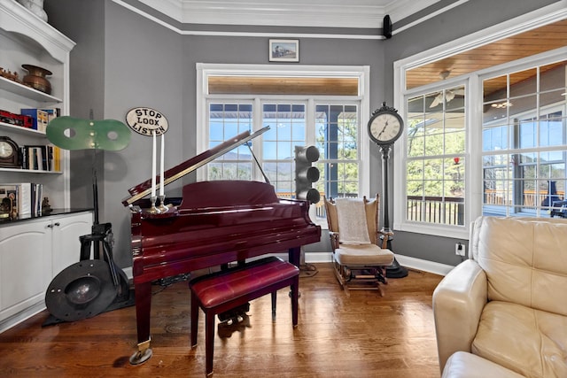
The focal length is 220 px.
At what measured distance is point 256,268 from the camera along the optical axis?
1668mm

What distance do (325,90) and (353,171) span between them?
1.30 metres

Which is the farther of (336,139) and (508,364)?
(336,139)

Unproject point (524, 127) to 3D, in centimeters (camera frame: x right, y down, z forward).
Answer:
(274, -69, 251)

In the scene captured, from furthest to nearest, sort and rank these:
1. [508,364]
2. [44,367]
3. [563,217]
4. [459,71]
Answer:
[459,71]
[563,217]
[44,367]
[508,364]

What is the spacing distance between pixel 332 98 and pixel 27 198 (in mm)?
3620

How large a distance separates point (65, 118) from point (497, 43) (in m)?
4.51

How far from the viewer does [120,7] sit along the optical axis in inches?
102

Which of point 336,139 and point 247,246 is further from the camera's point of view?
point 336,139

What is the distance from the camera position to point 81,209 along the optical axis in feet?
7.72

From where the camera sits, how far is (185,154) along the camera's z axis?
313 cm

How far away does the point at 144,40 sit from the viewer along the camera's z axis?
109 inches

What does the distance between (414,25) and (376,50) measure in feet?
1.68

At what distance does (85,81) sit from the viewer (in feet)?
8.24

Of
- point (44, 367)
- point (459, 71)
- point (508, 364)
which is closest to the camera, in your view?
point (508, 364)

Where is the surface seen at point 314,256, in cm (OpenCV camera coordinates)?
(46, 99, 325)

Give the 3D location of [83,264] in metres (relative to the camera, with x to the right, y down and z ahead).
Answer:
(-1.71, 0.64, 1.90)

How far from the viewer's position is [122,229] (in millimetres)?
2656

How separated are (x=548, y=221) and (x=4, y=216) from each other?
409 cm

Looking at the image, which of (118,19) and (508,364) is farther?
(118,19)

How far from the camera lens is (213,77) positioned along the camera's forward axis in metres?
3.29

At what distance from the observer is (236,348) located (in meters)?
1.59

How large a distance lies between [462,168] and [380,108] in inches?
50.7
